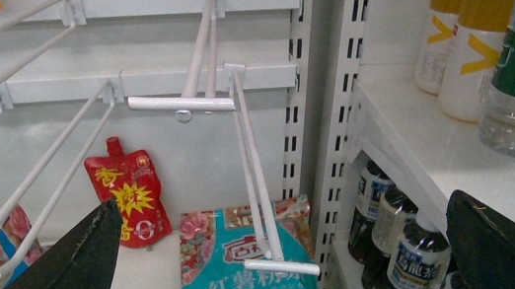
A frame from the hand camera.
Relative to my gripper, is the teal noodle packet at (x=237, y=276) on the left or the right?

Left

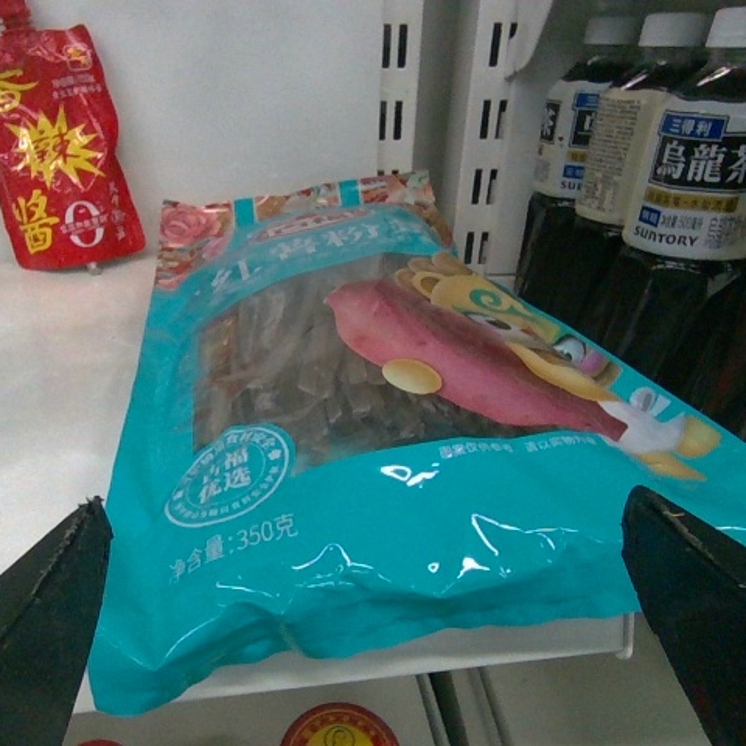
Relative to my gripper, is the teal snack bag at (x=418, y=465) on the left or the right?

Right

